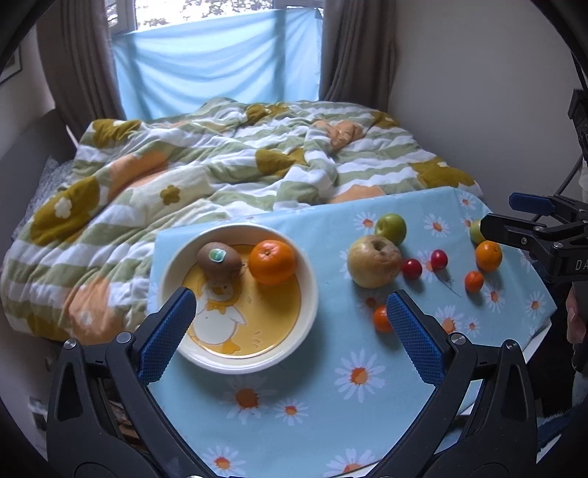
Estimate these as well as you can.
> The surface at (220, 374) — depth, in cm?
21.5cm.
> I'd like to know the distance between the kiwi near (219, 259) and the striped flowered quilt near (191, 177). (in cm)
49.1cm.
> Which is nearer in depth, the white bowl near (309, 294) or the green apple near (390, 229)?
The white bowl.
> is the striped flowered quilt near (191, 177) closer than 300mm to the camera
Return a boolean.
False
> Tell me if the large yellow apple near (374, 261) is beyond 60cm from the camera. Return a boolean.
False
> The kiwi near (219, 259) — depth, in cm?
26.8cm.
